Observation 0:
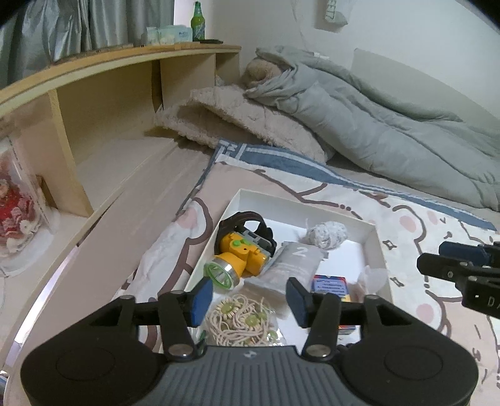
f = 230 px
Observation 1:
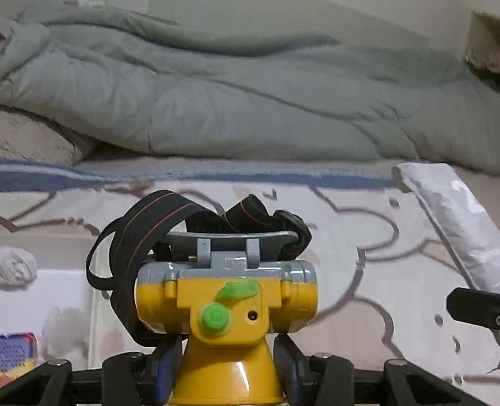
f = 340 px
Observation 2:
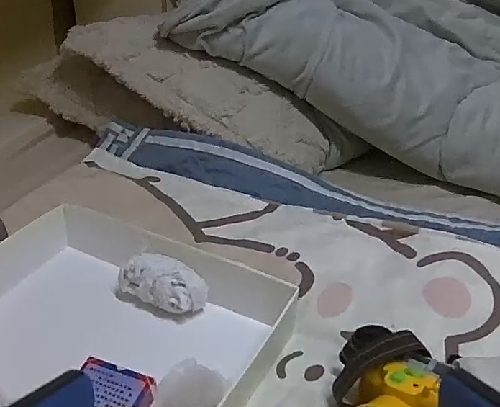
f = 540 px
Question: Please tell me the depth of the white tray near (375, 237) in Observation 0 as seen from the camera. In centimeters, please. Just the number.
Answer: 38.1

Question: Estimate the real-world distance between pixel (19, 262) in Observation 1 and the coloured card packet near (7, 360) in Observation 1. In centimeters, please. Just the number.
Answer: 12.5

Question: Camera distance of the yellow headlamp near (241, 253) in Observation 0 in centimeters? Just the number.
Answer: 30.2

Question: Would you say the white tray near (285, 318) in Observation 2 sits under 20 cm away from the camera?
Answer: No.

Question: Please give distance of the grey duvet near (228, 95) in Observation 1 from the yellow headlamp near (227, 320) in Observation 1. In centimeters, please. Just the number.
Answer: 67.8

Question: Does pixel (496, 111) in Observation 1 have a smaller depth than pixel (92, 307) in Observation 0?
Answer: No.

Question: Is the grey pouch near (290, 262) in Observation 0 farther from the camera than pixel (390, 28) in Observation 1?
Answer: No.

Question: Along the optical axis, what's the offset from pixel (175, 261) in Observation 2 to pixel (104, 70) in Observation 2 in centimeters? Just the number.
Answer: 23.4

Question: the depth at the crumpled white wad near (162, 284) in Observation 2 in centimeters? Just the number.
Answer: 45.1

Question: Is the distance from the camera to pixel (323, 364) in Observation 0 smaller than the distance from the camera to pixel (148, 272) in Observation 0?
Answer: Yes.

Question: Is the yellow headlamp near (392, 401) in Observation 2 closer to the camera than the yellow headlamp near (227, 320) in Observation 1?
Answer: No.

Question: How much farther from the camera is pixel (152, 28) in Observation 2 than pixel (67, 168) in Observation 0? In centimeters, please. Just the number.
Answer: 44.3

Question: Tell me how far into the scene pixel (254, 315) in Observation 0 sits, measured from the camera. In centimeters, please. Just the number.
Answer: 26.2

